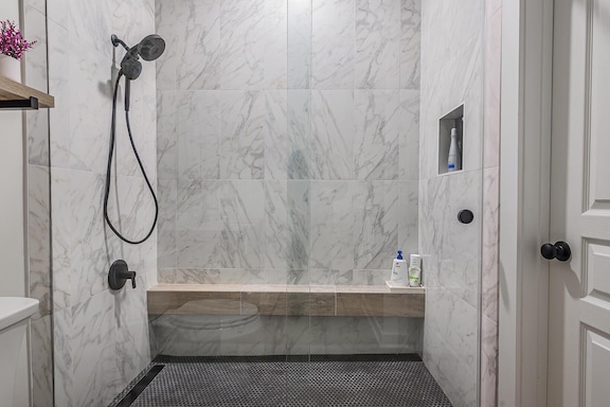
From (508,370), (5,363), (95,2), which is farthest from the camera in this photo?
(95,2)

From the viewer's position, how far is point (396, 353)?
4.81 feet

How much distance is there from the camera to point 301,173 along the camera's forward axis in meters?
1.41

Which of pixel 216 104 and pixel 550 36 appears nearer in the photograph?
pixel 550 36

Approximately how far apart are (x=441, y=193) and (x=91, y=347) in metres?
1.57

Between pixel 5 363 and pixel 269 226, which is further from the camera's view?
pixel 269 226

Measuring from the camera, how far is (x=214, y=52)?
1.38 m

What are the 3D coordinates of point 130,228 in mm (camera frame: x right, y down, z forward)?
(-732, 105, 1425)

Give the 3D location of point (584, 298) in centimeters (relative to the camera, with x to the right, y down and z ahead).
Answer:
(81, 27, 97)

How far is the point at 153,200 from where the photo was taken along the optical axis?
1404 mm

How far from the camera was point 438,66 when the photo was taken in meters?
1.46

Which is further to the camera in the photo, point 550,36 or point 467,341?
point 467,341

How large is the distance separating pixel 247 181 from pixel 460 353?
3.72 ft

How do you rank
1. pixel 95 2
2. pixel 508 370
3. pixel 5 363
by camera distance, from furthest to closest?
pixel 95 2
pixel 508 370
pixel 5 363

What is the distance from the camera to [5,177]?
3.52ft

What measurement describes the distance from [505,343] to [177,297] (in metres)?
1.25

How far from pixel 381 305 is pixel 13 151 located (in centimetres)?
146

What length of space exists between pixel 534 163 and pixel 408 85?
1.98 feet

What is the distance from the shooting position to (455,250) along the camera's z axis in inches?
56.3

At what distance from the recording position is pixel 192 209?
1.40 meters

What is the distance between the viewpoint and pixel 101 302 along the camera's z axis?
4.52ft

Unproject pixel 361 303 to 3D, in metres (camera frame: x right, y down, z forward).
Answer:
(0.24, 0.43, 1.45)

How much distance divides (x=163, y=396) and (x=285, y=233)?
2.66ft
